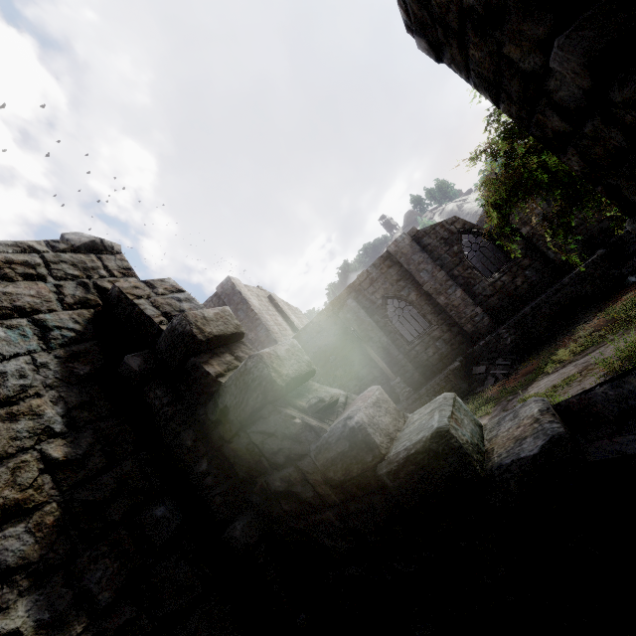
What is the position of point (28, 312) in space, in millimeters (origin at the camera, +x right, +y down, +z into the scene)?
(-3124, -59, 3430)

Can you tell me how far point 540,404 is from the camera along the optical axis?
8.09 ft

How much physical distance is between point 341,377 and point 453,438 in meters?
17.0

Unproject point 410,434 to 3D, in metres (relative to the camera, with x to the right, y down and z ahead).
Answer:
(0.75, 0.95, 2.58)

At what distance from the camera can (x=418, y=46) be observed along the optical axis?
2.88 meters

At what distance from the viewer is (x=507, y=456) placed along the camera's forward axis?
2156mm

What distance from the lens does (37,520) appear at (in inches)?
96.8

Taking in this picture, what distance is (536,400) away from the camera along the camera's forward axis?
2.55m

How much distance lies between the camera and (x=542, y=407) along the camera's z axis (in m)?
2.41

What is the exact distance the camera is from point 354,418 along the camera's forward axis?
8.43 ft

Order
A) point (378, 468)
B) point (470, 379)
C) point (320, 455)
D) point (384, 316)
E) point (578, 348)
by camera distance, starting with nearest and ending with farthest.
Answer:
1. point (378, 468)
2. point (320, 455)
3. point (578, 348)
4. point (470, 379)
5. point (384, 316)

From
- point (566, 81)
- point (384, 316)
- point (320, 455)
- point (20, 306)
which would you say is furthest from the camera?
point (384, 316)

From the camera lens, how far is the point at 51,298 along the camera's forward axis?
3695mm

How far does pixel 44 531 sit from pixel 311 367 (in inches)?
99.6

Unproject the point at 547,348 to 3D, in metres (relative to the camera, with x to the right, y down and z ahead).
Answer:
(9.65, 1.28, 13.40)

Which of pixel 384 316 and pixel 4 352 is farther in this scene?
pixel 384 316

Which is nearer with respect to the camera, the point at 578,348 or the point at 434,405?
the point at 434,405

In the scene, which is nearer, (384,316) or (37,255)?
(37,255)

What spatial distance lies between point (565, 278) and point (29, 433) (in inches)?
707

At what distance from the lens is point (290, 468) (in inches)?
116

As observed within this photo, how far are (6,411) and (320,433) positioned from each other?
274 centimetres

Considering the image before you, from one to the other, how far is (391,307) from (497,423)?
30.2 m

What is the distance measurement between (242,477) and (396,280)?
1627 centimetres
